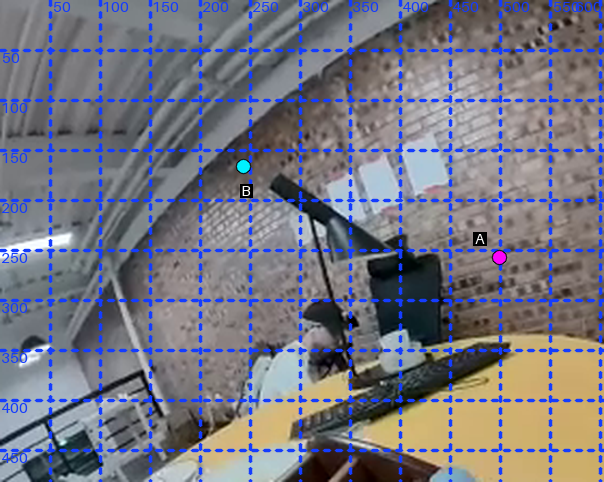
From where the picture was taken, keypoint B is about 9.4 feet away.
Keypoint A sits 5.0 feet from the camera.
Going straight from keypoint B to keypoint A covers 6.9 feet.
